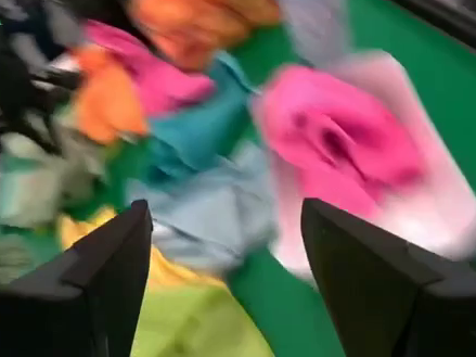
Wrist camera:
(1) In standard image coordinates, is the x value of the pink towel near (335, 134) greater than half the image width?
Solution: Yes.
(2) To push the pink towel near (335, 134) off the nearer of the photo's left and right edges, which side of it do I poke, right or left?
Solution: Left.
